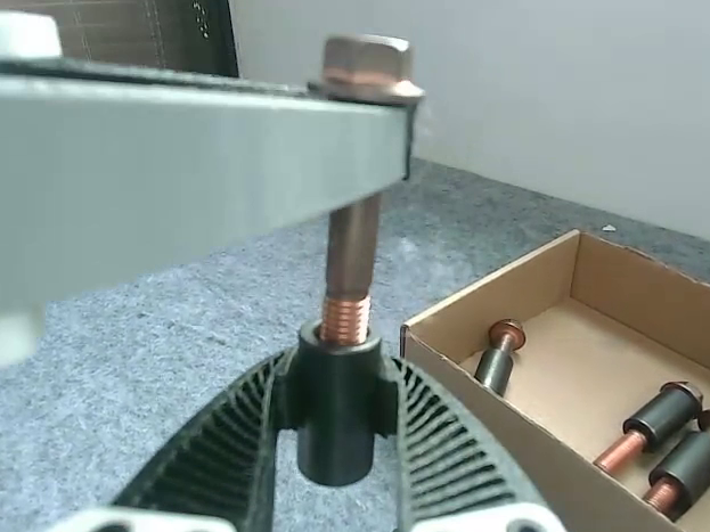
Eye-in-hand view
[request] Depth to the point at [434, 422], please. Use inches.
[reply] 3.8 inches or so.
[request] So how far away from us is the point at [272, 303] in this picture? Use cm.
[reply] 36.3 centimeters from the camera.
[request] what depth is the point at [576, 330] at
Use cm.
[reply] Maybe 32.3 centimeters.
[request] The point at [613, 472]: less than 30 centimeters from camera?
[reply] Yes
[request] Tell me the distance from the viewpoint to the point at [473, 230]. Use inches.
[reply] Depth: 17.3 inches.
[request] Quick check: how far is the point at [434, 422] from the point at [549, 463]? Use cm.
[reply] Roughly 13.1 centimeters in a straight line.
